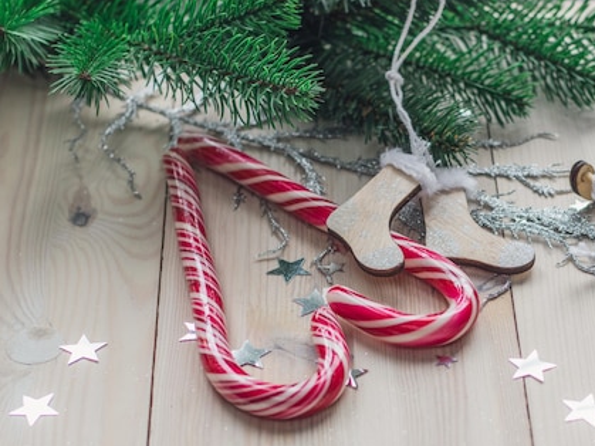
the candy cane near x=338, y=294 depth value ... 65.0 cm.
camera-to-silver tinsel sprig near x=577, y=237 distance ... 68.9 cm.
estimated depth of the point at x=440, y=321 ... 64.0 cm.
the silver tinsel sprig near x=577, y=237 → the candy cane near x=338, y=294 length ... 10.1 cm.
